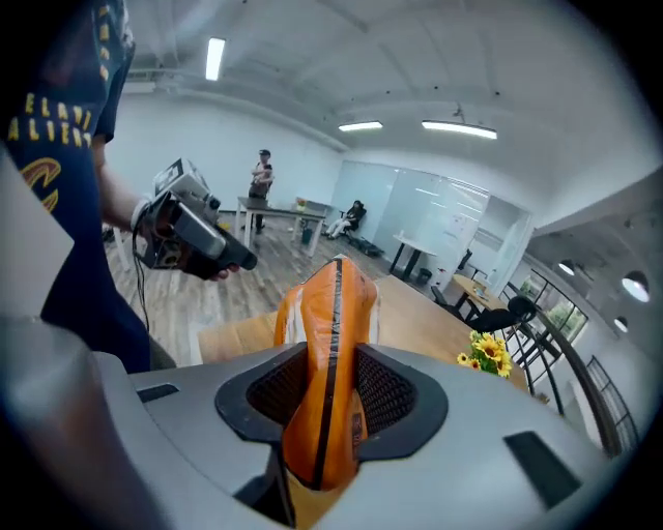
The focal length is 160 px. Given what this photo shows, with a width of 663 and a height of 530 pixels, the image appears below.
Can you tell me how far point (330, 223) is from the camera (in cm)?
529.2

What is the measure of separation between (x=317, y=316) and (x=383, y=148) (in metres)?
5.015

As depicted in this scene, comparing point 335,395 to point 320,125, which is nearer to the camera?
point 335,395

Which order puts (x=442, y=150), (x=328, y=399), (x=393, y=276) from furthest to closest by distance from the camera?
(x=442, y=150) > (x=393, y=276) > (x=328, y=399)

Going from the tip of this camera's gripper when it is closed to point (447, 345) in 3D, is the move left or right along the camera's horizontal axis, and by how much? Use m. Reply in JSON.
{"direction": "right", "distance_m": 0.449}

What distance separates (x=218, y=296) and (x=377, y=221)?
3875 mm

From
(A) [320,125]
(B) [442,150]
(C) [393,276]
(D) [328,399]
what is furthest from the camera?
(A) [320,125]

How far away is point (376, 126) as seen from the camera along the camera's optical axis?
2.578m

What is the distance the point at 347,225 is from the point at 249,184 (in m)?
2.867

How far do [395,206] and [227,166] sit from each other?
4.294 meters

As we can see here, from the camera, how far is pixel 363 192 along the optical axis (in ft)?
13.943

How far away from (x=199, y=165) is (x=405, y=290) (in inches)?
184.73

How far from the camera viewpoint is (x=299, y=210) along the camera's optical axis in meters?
2.205

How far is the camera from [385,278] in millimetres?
887

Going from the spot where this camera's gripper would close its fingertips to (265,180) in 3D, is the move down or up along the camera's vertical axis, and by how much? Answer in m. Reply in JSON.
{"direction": "up", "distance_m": 1.412}

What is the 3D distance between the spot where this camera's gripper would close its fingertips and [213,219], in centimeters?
24.4

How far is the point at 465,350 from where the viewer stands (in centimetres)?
47.2

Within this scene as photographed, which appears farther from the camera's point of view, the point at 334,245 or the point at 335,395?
the point at 334,245

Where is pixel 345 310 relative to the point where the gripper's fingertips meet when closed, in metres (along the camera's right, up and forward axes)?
(0.017, 0.022, 0.001)

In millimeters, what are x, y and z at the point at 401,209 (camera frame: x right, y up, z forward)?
(1696, 1374, 3512)

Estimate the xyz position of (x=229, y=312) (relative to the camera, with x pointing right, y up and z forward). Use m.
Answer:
(-0.899, -0.406, 1.206)

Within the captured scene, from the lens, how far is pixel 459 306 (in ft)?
5.171

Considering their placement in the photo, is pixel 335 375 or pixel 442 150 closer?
pixel 335 375

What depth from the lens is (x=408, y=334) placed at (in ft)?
1.628

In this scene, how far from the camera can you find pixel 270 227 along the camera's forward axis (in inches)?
139.28

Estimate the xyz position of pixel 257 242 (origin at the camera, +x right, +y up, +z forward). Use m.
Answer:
(-1.317, 0.412, 2.609)

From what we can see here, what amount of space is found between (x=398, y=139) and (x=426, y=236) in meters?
2.705
